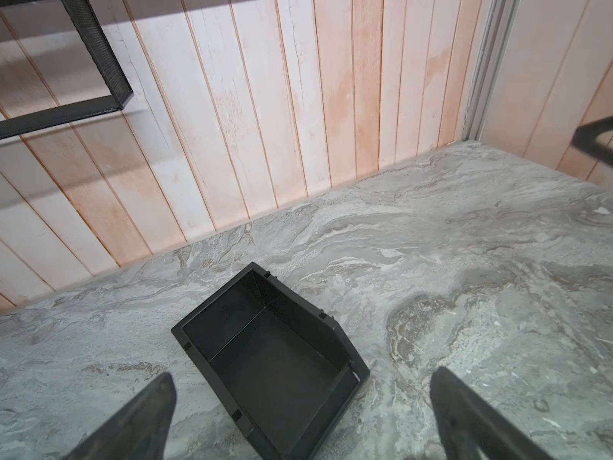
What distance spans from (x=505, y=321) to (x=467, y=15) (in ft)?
1.825

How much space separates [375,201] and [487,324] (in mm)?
275

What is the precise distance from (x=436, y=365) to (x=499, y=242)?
22.6cm

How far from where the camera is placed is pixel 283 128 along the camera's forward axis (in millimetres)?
498

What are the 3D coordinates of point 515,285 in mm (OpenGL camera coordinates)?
(279, -69, -345)

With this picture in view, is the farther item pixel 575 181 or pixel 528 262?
pixel 575 181

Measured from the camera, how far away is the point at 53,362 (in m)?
0.360

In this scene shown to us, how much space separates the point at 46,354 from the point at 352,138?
0.629m

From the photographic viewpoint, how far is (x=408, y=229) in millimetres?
449

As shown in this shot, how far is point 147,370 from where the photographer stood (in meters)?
0.331

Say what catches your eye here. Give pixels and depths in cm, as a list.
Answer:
- bin (269,358): 31.8 cm

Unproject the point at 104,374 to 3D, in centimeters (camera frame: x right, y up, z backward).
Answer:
(-26.9, -18.0, -33.6)

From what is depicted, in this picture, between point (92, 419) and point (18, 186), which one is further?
point (18, 186)

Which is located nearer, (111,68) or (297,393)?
(297,393)

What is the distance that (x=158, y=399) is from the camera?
8.0 cm

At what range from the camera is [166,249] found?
51.9 centimetres

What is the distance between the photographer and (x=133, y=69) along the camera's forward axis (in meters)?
0.375

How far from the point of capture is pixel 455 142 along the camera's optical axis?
0.681 m
